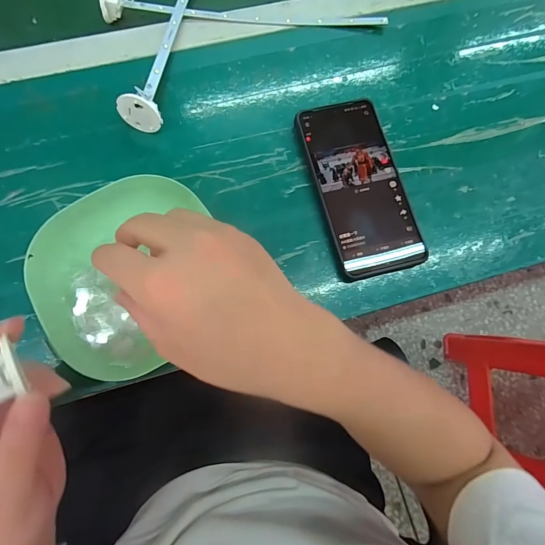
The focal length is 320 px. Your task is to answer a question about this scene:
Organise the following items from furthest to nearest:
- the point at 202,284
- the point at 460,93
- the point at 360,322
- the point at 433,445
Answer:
the point at 360,322 → the point at 460,93 → the point at 433,445 → the point at 202,284

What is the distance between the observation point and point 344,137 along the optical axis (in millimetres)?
298

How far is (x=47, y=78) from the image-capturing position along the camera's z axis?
0.970 feet

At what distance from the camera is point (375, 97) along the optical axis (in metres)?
0.33

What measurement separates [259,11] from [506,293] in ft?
3.83

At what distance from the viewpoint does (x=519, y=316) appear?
110.9cm

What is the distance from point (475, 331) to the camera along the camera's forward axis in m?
1.08

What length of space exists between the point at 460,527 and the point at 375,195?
24.9 cm

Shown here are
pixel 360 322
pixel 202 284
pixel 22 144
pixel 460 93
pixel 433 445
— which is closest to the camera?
pixel 202 284

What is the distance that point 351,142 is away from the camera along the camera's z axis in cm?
29.7

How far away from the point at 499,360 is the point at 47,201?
1.01 metres

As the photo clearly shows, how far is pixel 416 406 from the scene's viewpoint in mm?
234

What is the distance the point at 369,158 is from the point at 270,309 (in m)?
0.19

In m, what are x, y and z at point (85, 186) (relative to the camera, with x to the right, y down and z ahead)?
(-0.167, -0.077, 0.278)

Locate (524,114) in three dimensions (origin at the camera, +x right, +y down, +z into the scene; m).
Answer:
(0.254, -0.161, 0.335)

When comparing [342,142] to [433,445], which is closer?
[433,445]

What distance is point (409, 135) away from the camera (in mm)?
319

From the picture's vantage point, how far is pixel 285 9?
340 millimetres

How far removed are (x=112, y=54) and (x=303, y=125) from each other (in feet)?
0.69

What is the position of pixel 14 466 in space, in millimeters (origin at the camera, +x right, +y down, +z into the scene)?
(-127, 95, 157)

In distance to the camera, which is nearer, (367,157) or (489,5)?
(367,157)

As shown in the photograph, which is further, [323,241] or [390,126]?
[390,126]

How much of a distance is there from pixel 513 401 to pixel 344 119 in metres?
1.13
